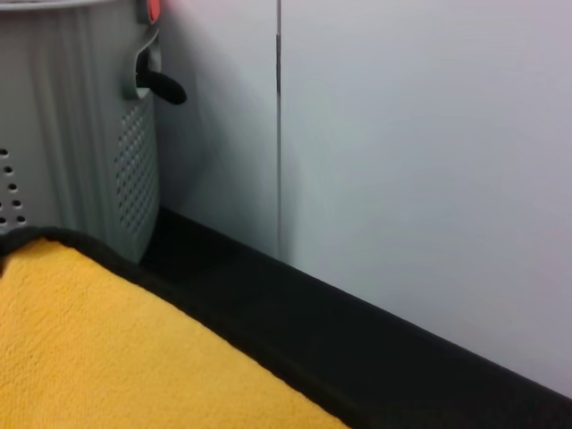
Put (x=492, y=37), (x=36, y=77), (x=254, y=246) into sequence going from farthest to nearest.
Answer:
(x=254, y=246) > (x=492, y=37) > (x=36, y=77)

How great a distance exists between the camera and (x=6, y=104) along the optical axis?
27.6cm

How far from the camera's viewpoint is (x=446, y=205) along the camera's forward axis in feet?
1.251

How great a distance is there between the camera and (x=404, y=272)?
428 millimetres

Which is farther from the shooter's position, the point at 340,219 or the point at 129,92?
the point at 340,219

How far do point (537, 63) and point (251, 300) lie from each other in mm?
234

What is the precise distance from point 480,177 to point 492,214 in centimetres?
2.7

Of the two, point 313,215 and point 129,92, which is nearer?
point 129,92

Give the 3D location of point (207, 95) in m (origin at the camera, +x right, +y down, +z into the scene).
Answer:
(-0.074, -0.107, 0.478)

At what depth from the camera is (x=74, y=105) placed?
0.293 metres

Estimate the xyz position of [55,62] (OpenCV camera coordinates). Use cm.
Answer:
(-11.9, -7.8, 27.6)

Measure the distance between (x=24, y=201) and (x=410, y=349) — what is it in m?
0.244

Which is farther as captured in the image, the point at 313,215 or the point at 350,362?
the point at 313,215

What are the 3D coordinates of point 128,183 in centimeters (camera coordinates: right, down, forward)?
(-11.1, -2.2, 36.8)

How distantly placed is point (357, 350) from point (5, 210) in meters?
0.222

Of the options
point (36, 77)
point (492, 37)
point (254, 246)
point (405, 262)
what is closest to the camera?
point (36, 77)

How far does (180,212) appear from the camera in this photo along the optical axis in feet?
1.856

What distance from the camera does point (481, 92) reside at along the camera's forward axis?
0.337 metres

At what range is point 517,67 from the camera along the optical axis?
1.047 ft

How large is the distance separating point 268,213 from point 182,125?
0.118 m

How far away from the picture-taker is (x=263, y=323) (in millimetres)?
358

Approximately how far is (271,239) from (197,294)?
13.3 cm

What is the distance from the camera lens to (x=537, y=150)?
1.077 ft
